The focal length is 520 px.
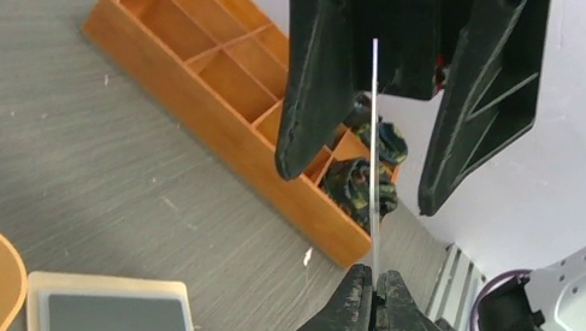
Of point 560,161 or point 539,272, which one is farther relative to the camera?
point 560,161

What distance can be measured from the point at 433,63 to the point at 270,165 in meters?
0.311

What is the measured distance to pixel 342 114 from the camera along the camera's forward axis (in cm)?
24.5

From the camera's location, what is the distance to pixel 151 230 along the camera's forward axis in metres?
0.422

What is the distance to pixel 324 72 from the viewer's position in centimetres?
22.2

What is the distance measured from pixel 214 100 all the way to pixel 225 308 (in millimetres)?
202

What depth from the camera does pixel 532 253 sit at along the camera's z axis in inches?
29.63

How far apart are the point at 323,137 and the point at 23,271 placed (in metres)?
0.174

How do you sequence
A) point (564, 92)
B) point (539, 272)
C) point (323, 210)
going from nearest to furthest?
point (539, 272) < point (323, 210) < point (564, 92)

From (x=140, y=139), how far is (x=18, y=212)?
141mm

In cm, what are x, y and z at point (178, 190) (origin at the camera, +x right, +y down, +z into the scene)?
(-9.6, 2.3, 47.2)

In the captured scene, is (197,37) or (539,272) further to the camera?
(197,37)

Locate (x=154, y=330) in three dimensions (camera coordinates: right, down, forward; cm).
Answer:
(-9.0, 10.9, 35.2)

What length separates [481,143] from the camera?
0.674ft

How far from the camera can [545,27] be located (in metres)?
0.195

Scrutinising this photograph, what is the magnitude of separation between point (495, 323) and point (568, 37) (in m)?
0.404

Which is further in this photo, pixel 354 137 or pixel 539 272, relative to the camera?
pixel 354 137

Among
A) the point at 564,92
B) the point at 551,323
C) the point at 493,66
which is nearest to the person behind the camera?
the point at 493,66

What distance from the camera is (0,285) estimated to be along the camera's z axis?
295 millimetres

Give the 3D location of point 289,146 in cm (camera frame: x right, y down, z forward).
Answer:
(-0.1, -0.7, 20.8)

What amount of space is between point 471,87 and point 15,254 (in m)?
0.245

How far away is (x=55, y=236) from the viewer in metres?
0.367

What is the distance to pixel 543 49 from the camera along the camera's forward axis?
19.9 centimetres
